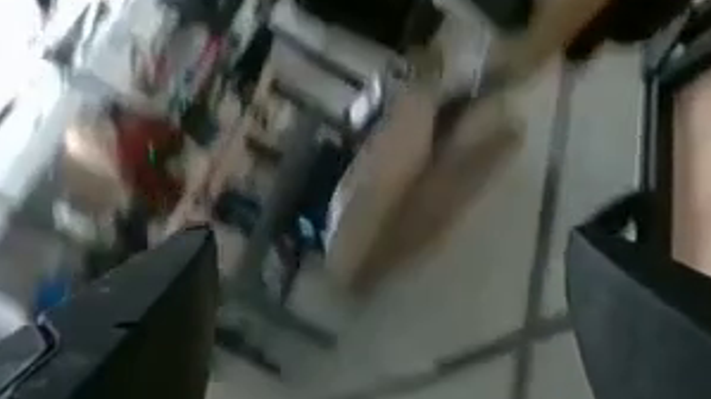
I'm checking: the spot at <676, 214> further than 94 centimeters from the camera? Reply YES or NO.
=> NO.
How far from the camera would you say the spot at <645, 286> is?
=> 8.3 centimeters, roughly.
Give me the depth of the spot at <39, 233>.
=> The depth is 375.3 centimeters.
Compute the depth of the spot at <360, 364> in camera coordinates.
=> I'd estimate 340.4 centimeters.
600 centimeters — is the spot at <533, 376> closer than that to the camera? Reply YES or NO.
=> YES.
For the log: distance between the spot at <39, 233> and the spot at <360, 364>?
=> Roughly 169.2 centimeters.
